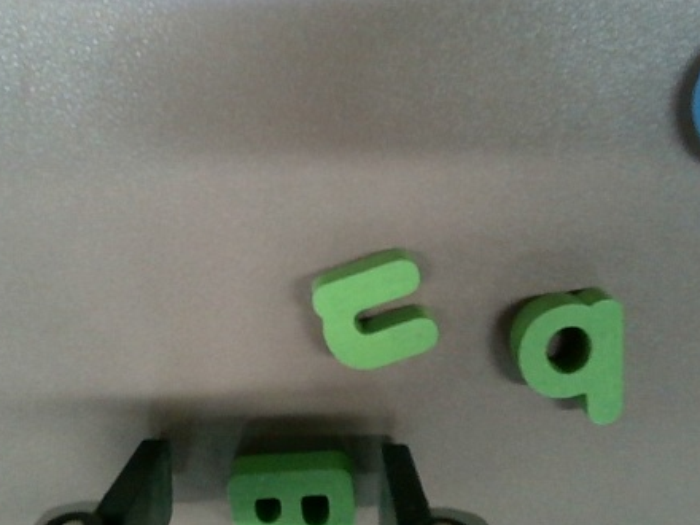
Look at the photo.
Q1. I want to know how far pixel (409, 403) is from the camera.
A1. 6.1 inches, roughly.

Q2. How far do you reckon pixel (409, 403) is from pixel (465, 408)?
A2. Close to 0.6 inches.

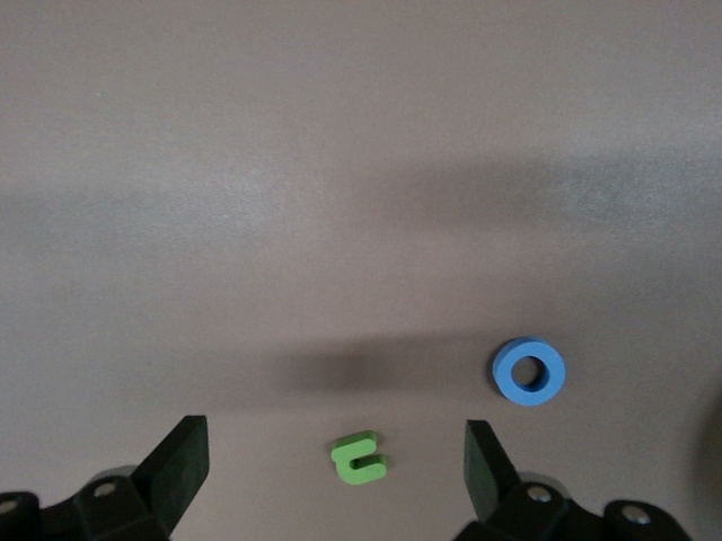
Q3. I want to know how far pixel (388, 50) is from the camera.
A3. 7.8 inches, roughly.

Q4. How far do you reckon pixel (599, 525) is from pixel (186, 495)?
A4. Close to 4.5 inches.

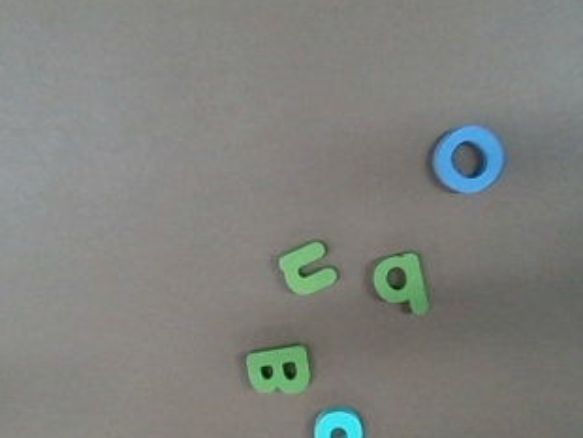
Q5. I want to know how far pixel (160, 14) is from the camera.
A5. 14.2 inches, roughly.

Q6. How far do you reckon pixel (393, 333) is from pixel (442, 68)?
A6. Close to 5.4 inches.

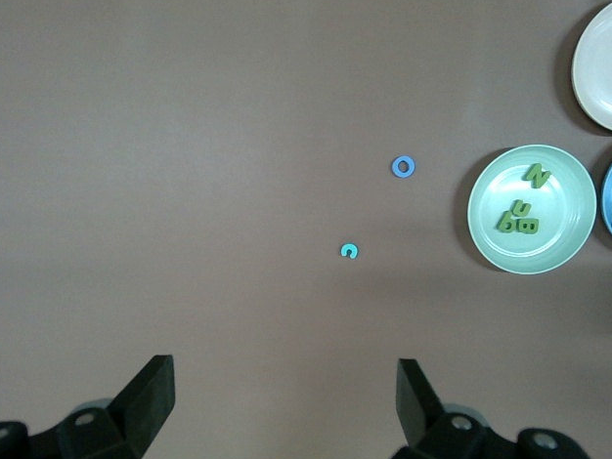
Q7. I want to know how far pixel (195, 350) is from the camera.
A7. 24.4 inches, roughly.

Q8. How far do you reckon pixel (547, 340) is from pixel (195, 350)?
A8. Close to 23.0 inches.

